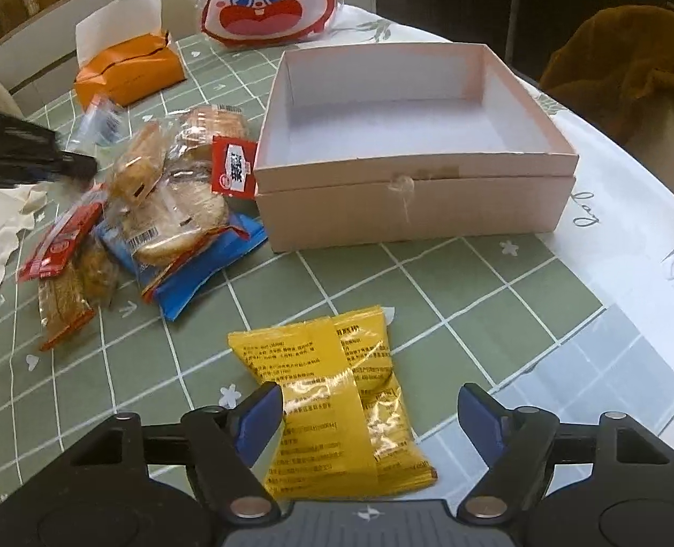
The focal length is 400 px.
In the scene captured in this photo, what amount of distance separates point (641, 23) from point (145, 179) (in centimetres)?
76.6

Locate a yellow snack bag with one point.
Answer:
(334, 394)

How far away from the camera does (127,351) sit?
0.24 meters

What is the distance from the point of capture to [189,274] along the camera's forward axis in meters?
0.25

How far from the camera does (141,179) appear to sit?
0.831 feet

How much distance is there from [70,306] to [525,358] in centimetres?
30.4

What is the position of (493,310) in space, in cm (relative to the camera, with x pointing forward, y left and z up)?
(22.7, -9.4, -2.2)

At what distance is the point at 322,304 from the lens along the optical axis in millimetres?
243

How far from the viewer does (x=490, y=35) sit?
1974 mm

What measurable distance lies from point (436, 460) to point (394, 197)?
0.498 feet

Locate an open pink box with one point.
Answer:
(407, 148)

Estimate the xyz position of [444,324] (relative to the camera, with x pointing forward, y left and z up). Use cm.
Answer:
(22.5, -6.2, -2.9)

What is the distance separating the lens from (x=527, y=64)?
198.7 centimetres

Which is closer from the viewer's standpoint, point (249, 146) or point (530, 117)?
point (530, 117)

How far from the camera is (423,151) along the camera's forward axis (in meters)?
0.33

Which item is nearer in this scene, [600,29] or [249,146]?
[249,146]

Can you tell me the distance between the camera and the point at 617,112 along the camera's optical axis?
0.52 meters

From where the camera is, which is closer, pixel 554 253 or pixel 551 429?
pixel 551 429

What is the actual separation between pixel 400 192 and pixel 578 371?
15.0 cm
